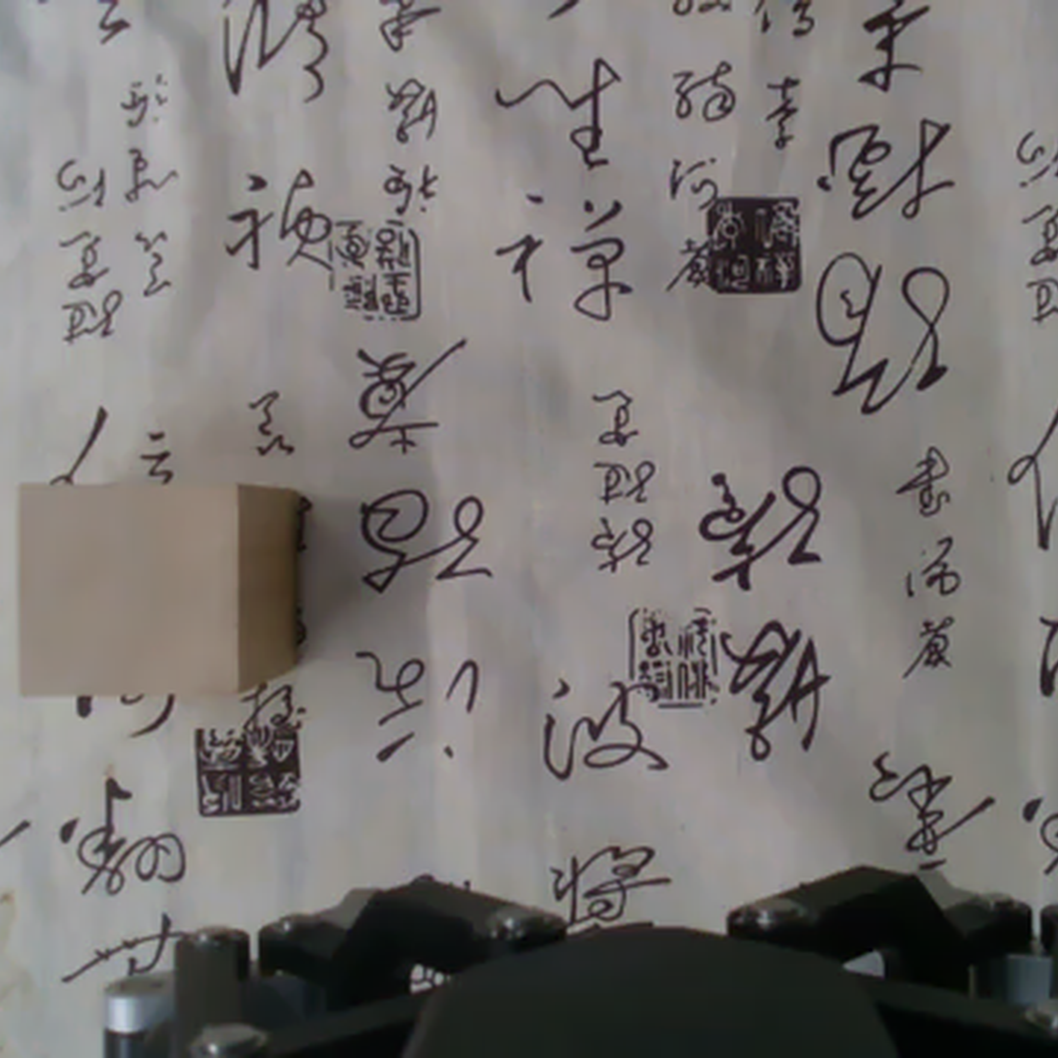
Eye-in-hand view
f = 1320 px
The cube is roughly 74 millimeters across.
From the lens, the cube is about 361 millimeters away.
